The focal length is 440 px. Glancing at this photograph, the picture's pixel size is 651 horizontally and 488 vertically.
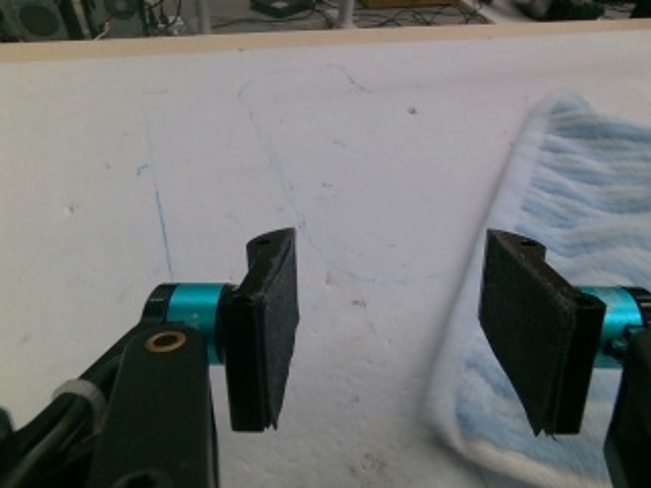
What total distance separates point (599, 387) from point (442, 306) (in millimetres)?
55

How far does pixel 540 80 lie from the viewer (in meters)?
0.30

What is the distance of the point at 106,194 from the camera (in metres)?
0.19

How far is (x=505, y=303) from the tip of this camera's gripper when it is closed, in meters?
0.03

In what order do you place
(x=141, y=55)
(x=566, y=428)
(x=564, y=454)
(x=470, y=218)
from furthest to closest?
(x=141, y=55) → (x=470, y=218) → (x=564, y=454) → (x=566, y=428)

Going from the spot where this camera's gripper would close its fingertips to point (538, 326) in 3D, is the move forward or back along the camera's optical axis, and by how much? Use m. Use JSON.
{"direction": "back", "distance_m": 0.036}

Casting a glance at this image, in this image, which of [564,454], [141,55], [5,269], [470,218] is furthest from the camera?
[141,55]

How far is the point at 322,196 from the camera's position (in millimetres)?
197

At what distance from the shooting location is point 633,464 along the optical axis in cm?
6.4

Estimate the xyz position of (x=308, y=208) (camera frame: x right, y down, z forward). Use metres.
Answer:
(-0.007, -0.015, 0.192)

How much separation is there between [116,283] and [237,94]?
139 mm

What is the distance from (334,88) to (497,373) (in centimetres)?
19.2

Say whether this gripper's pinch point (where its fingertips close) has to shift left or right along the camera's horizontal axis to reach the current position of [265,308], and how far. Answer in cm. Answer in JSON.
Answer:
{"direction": "left", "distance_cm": 2.5}

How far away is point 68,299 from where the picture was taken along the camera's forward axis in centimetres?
15.1

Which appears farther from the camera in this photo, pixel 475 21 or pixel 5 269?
pixel 475 21

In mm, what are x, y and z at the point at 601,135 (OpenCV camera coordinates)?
(166, -66, 256)

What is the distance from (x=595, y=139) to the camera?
253 mm

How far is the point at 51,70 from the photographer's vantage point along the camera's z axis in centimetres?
25.6

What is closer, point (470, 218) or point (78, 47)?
point (470, 218)

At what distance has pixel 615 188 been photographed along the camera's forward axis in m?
0.22

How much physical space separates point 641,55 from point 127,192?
40.5 centimetres

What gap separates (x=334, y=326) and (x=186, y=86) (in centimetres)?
17.7

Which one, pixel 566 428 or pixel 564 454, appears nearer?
pixel 566 428

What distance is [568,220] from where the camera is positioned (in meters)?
0.20

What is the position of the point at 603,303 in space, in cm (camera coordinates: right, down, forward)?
(4.5, 1.0, 6.9)

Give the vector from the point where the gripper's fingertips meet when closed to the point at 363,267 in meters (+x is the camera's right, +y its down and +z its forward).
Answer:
(-0.001, 0.002, 0.058)

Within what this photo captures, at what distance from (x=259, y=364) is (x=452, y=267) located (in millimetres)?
119
